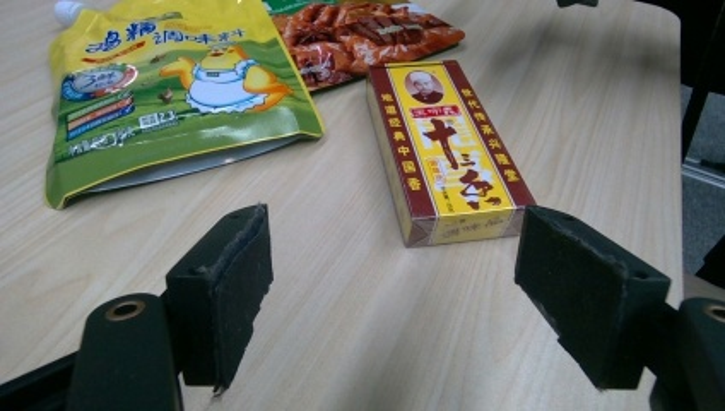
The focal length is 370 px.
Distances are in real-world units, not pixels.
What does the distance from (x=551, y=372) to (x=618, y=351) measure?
0.091 m

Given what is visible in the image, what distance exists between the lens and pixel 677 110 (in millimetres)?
252

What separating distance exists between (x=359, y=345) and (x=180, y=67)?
7.44 inches

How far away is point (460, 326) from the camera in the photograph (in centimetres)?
15.5

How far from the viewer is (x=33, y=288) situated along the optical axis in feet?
0.516

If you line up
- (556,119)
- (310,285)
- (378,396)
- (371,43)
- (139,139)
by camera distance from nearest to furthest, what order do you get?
(378,396)
(310,285)
(139,139)
(556,119)
(371,43)

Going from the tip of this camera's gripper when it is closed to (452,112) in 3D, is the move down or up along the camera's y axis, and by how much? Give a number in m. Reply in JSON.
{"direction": "up", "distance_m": 0.059}

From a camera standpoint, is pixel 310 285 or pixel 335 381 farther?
pixel 310 285

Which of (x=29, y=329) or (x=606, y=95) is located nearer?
(x=29, y=329)

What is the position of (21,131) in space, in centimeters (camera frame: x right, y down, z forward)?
(-19.9, -4.4, 21.5)

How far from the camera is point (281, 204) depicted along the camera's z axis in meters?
0.190

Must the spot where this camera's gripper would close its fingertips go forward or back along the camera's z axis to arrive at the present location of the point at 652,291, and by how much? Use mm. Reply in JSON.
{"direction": "back", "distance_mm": 49}

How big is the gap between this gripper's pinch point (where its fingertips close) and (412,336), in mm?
61

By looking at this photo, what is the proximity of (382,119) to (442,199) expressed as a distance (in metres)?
0.061

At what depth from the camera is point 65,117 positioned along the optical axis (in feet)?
0.639

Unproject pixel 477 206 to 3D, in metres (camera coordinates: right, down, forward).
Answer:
(0.051, 0.000, 0.164)

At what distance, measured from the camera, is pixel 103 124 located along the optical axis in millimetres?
190

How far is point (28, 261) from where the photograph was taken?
0.541 feet

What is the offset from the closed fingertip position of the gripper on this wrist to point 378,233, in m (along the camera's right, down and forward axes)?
(-0.002, 0.006, 0.068)

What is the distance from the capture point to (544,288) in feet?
0.286

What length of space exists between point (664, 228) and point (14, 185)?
0.337 meters

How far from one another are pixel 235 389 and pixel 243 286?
3.20 inches

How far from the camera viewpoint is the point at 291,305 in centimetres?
15.8

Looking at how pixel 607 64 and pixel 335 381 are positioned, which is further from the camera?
pixel 607 64

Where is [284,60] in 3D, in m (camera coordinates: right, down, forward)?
(-0.052, -0.097, 0.247)

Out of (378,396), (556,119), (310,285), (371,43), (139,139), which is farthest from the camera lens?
(371,43)

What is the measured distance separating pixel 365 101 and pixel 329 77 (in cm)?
3.0
